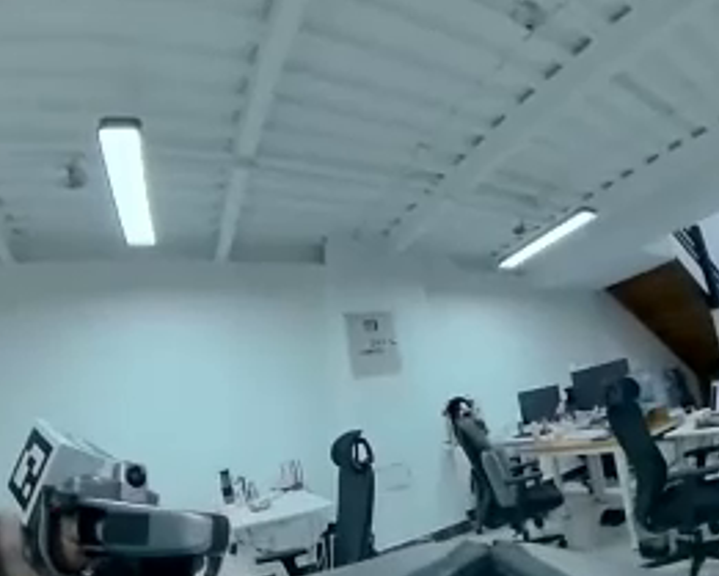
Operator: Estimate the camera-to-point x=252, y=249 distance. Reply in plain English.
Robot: 3.98 m or so.
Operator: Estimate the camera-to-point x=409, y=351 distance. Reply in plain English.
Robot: 3.96 m or so.
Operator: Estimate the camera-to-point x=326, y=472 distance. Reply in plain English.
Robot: 3.39 m or so.
